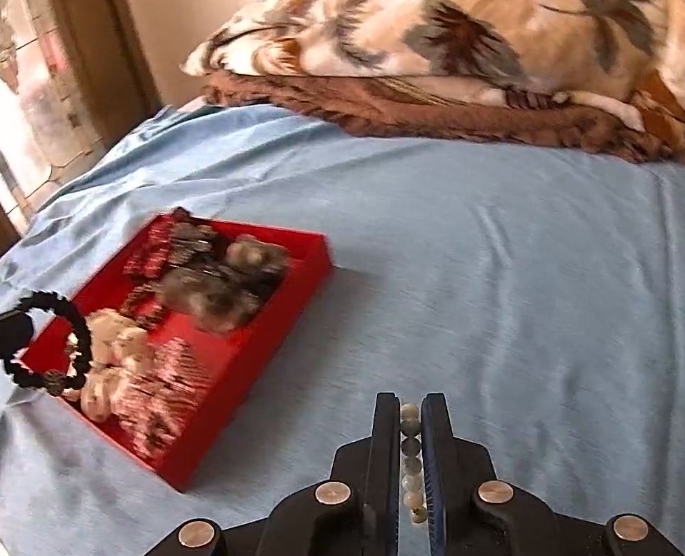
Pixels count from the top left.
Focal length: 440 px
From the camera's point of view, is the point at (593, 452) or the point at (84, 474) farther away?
the point at (84, 474)
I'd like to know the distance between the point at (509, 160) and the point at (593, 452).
364 millimetres
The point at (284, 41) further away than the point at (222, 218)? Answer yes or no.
yes
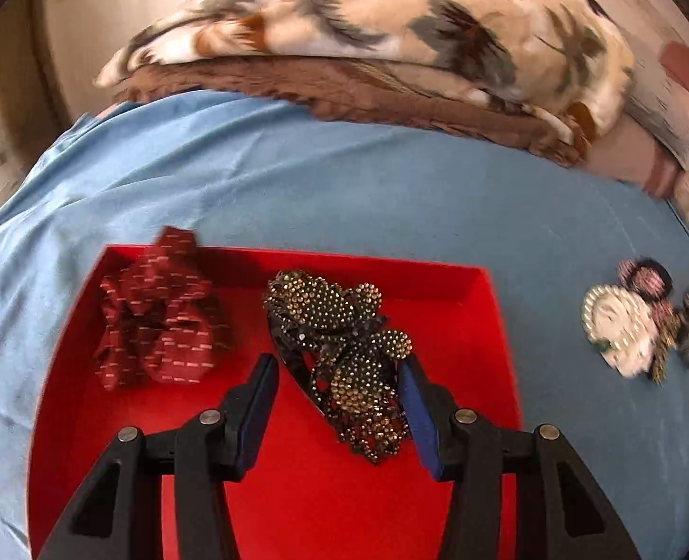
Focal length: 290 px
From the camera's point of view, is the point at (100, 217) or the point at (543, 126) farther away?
the point at (543, 126)
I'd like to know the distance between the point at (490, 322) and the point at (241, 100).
371 millimetres
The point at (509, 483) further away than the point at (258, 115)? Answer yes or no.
no
